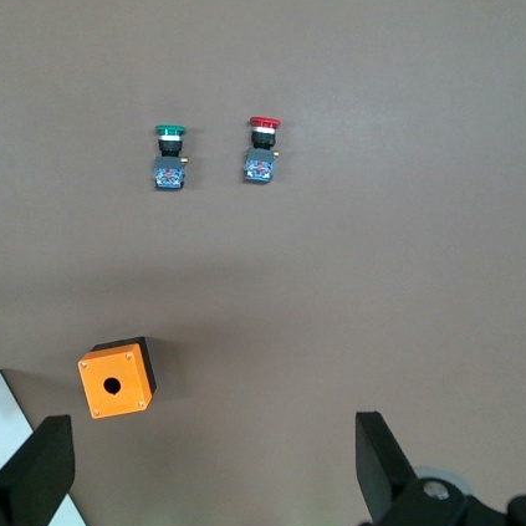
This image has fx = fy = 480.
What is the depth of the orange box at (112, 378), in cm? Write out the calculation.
Actual size ≈ 8.8 cm
Edges: (83, 385), (152, 370)
Size in pixels = sqrt((152 - 83)^2 + (385 - 370)^2) = 71 px
Distance from the camera = focal length * actual size / size in pixels = 480 * 8.8 / 71 = 59.5 cm
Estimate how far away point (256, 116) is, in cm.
61.2
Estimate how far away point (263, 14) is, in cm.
59.3
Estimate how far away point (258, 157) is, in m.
0.594
